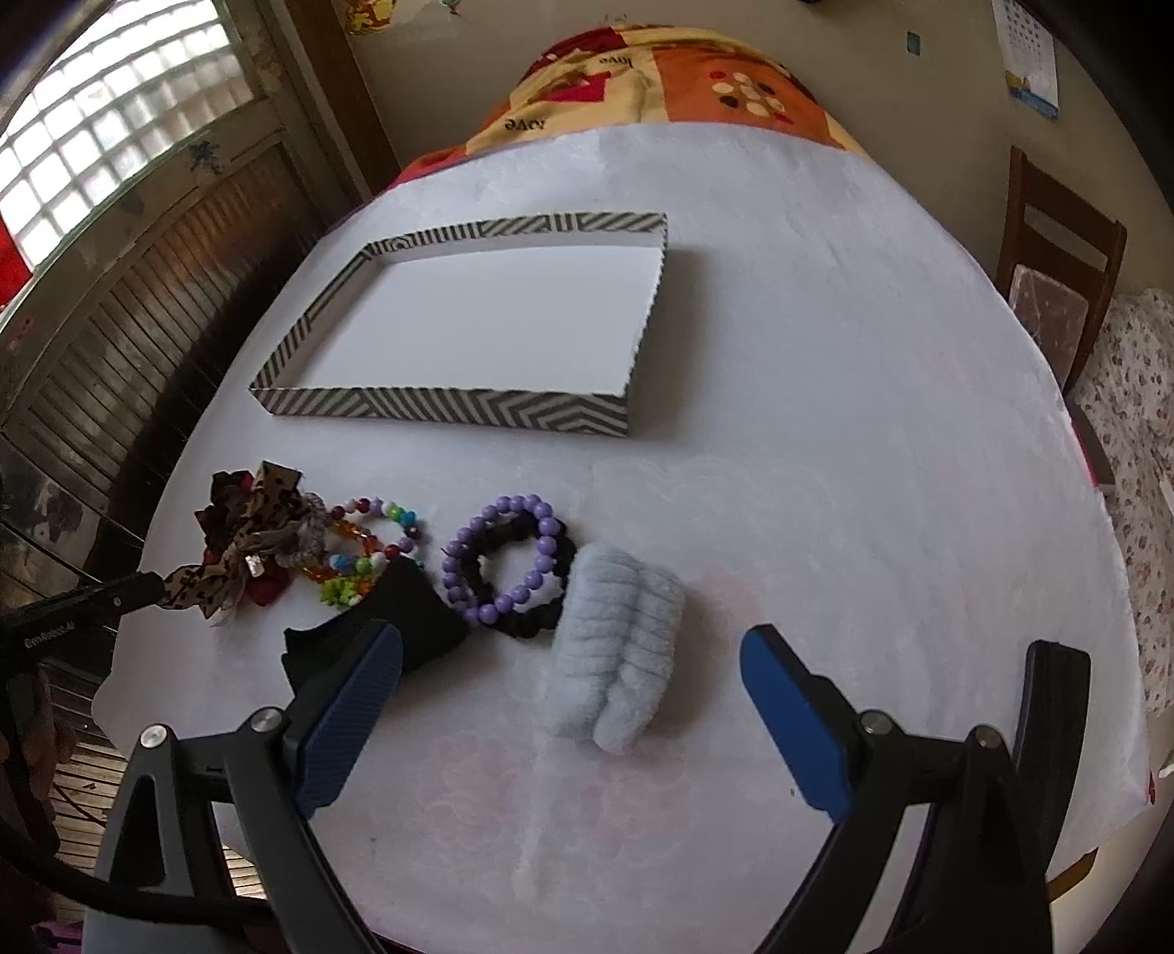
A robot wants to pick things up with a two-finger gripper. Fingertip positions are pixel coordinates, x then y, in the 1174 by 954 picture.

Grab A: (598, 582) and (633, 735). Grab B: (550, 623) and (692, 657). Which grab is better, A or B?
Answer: B

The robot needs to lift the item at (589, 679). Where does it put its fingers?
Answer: [[539, 636], [696, 675]]

